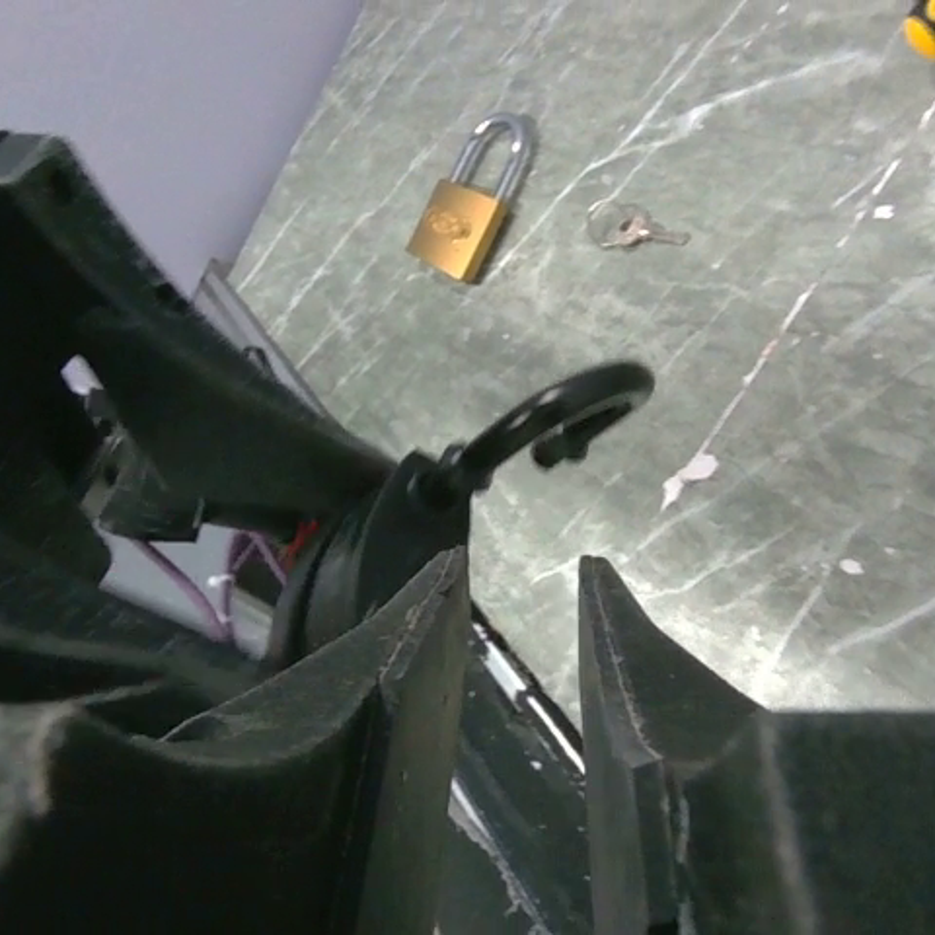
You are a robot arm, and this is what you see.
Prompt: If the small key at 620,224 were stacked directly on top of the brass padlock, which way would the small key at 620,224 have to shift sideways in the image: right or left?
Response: Left.

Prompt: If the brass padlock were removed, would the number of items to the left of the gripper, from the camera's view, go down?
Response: Yes.

